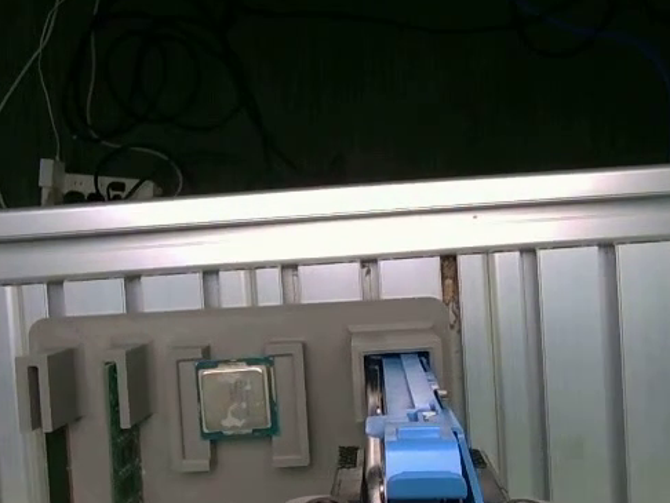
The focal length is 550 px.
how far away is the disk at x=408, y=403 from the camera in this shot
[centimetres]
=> About 16.2 centimetres.
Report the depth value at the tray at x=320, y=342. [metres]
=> About 0.264 metres.
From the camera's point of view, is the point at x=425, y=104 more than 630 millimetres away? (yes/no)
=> yes
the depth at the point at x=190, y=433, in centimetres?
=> 26.1 centimetres or so.
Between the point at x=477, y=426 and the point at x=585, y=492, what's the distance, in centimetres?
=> Looks like 6.5 centimetres.
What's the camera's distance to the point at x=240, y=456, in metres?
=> Roughly 0.266 metres from the viewpoint.
